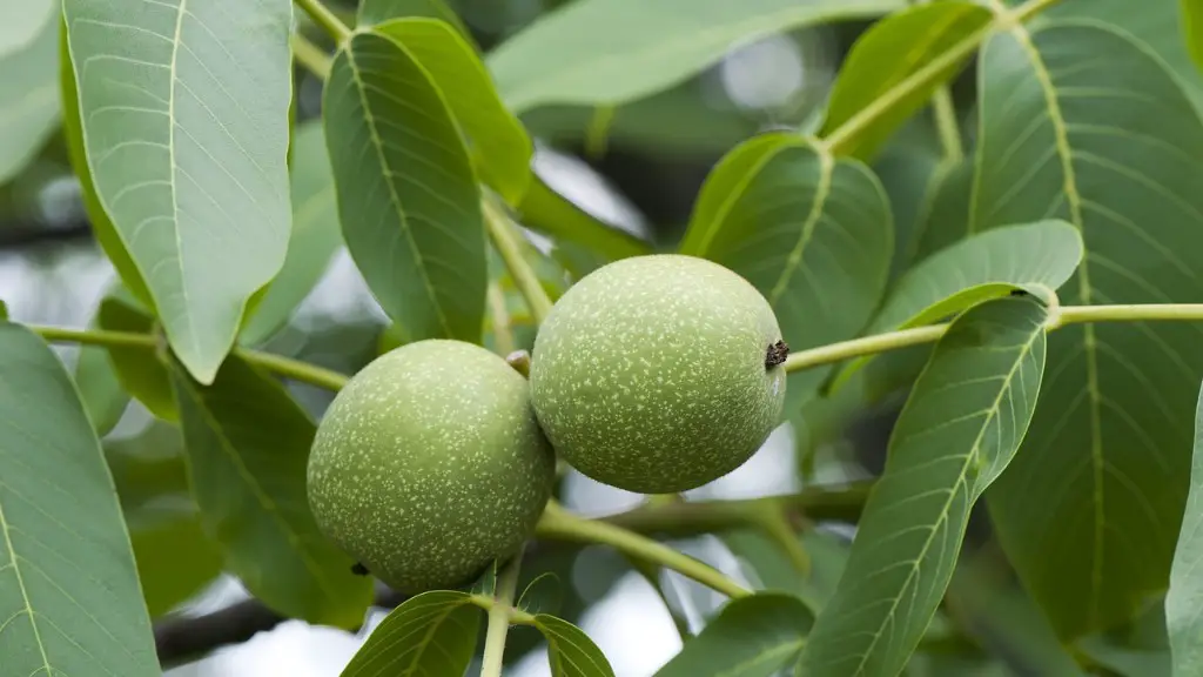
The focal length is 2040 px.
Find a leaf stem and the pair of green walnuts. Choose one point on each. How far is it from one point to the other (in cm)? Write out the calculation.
Leaf stem: at (632, 547), depth ≈ 38.8 cm
Pair of green walnuts: at (579, 402), depth ≈ 34.1 cm
Offset across the image ≈ 3.0 cm
Depth offset = 38.8 - 34.1 = 4.7 cm
Total distance = √(offset across the image² + depth offset²) = √(3.0² + 4.7²) = 5.6 cm
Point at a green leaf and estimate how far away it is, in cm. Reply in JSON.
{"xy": [404, 189], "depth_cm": 38.4}
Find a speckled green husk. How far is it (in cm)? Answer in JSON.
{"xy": [431, 466], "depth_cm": 34.3}
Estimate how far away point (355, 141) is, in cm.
38.0
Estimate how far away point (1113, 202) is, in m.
0.397
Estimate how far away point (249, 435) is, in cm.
39.9
